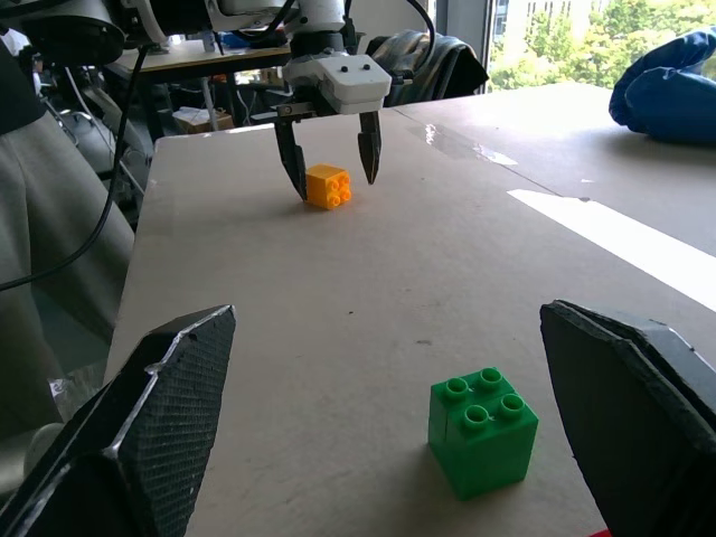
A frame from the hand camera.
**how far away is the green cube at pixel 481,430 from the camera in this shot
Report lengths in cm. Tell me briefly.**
16.3 cm.

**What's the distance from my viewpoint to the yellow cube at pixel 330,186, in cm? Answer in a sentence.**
The yellow cube at pixel 330,186 sits about 40.9 cm away.

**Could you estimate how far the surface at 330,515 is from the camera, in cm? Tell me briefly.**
Maybe 17.7 cm.

